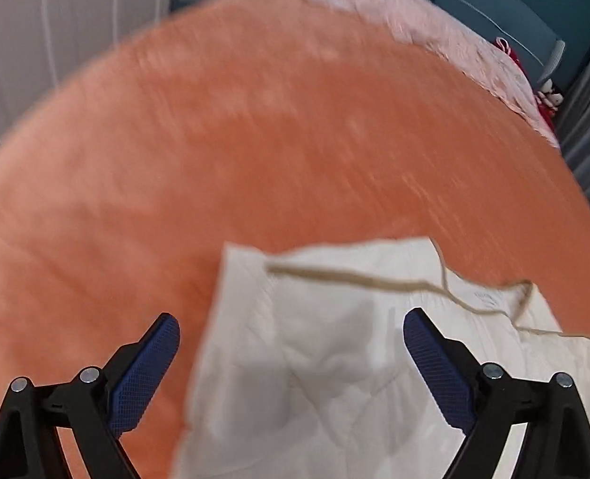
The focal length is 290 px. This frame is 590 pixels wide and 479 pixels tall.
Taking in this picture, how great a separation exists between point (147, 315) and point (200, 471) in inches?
4.48

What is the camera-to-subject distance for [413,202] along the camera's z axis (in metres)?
0.34

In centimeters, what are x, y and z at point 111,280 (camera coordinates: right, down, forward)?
(-13.6, 3.2, 18.4)

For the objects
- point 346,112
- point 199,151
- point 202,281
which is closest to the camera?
point 202,281

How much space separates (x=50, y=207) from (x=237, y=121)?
0.23 meters

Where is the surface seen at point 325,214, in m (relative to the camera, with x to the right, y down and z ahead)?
(0.030, -0.024, 0.285)

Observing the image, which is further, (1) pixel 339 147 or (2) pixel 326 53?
(2) pixel 326 53

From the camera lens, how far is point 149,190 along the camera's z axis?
23.5cm

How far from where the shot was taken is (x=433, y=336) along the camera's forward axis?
3.52 inches

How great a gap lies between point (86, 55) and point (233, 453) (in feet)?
4.29

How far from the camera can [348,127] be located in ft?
1.27

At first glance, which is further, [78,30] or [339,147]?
[78,30]

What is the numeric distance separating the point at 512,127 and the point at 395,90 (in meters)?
0.66

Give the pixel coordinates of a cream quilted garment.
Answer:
(337, 395)

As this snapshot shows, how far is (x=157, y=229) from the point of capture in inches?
8.62

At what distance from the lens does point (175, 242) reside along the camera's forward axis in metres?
0.22

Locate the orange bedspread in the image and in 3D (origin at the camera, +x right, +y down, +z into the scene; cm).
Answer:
(243,159), at (-5.3, -8.3, 29.0)

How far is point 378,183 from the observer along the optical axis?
0.34 meters

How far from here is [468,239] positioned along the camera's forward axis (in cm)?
34.0
